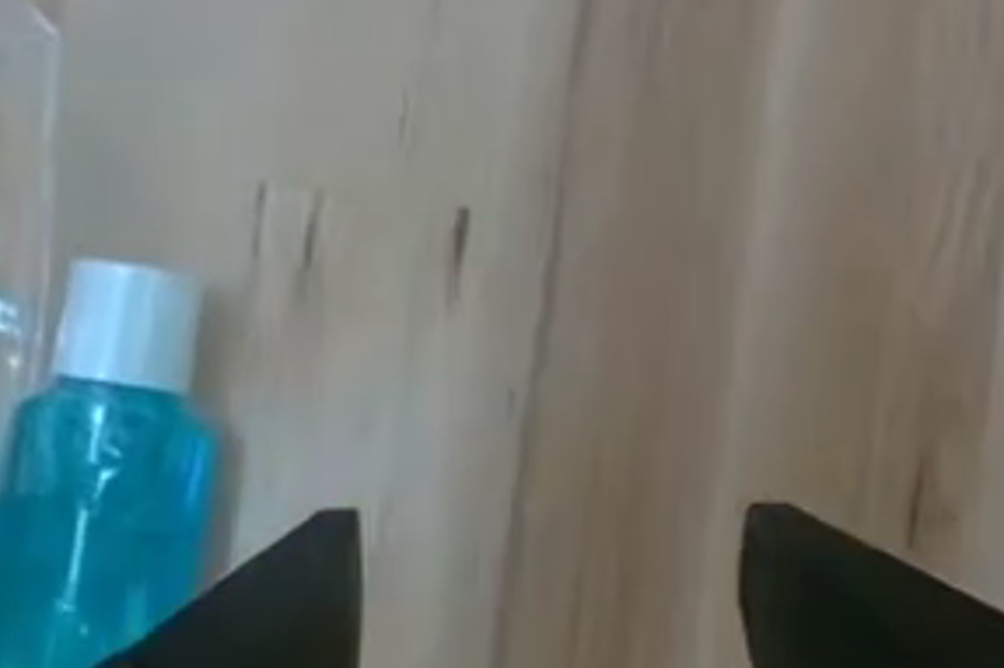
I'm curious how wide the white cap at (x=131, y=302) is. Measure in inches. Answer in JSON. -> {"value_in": 0.8}
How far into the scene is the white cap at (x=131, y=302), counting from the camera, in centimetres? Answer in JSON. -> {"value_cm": 18.6}
